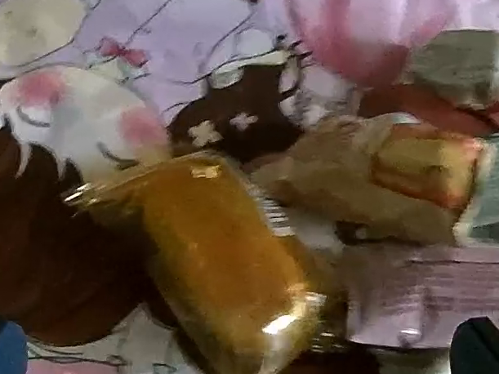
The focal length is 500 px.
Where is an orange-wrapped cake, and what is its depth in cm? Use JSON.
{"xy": [230, 262], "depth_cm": 16.3}
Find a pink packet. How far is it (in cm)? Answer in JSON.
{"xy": [459, 291], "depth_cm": 16.5}
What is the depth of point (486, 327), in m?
0.095
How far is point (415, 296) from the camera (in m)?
0.164
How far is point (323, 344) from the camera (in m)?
0.188
